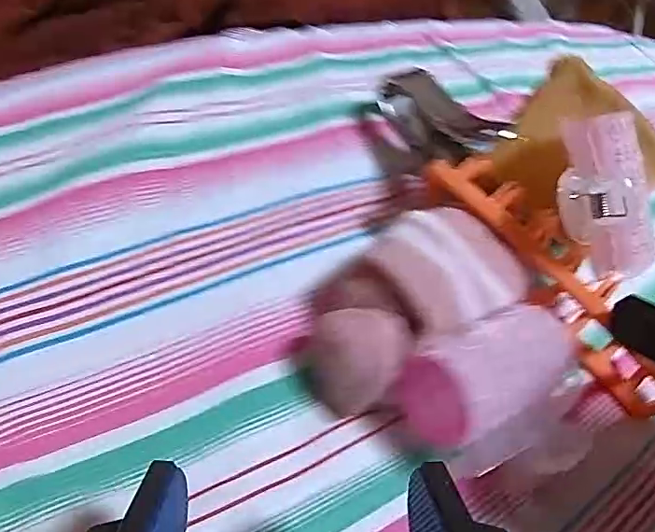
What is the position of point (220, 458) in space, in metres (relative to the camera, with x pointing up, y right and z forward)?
(-0.060, -0.033, 0.169)

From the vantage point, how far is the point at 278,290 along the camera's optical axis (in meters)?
0.220

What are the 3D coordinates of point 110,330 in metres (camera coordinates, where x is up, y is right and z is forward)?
(-0.022, -0.077, 0.191)

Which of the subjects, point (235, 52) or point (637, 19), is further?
point (637, 19)

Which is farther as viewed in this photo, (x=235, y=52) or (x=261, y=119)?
(x=235, y=52)

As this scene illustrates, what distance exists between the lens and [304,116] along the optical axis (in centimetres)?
30.2

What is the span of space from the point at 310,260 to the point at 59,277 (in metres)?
0.100

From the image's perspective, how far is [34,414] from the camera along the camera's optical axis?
0.162m

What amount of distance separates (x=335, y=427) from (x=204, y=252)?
8.8cm

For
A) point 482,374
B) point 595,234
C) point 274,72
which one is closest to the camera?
point 482,374

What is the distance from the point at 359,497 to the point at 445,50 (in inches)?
13.21

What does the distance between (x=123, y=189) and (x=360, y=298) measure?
0.117m

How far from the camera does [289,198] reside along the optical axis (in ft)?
0.840

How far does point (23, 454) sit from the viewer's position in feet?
0.500

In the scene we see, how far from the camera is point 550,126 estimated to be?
0.720 ft

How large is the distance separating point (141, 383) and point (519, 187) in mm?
164

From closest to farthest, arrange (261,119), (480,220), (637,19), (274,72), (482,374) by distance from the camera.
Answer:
(482,374) < (480,220) < (261,119) < (274,72) < (637,19)

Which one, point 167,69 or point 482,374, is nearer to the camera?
point 482,374

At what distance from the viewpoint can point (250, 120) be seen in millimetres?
289

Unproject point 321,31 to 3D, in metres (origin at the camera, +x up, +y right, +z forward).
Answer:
(0.165, -0.003, 0.377)

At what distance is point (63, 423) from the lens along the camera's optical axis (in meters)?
0.163

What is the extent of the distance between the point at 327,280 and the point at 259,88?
140 mm

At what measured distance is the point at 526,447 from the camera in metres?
0.191
